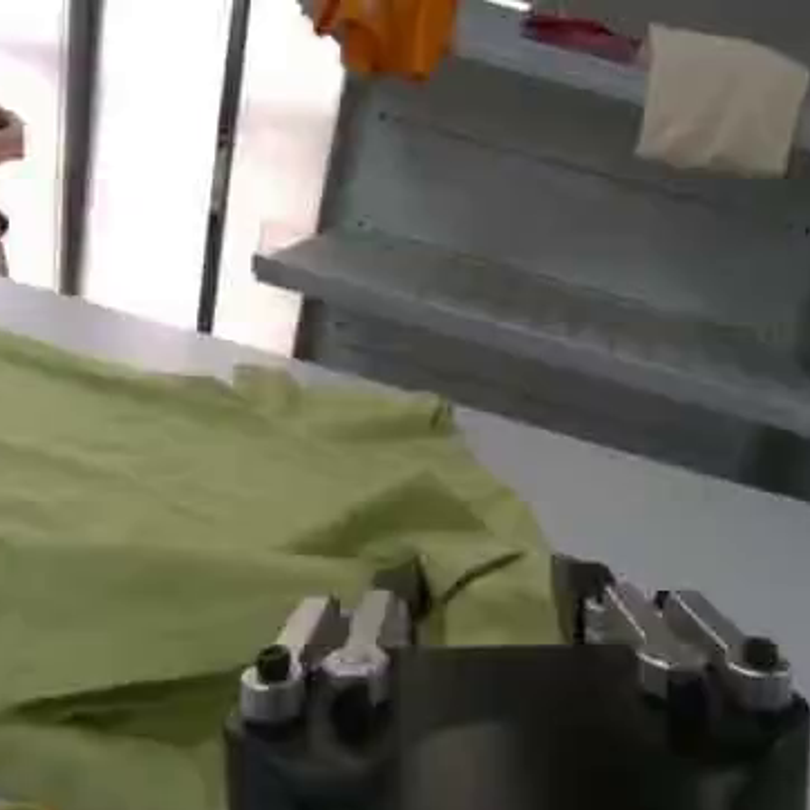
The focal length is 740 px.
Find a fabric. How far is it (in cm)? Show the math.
Pixel: (726, 92)
Endpoints: (648, 92), (798, 118)
Apparent size = √((798 - 648)² + (118 - 92)²) = 152 px
True size ≈ 18.9 cm
Distance from the camera = focal length × true size / apparent size = 740 × 18.9 / 152 = 92.0 cm
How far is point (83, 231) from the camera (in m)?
1.744
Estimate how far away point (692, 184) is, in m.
1.292
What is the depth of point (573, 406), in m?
1.422
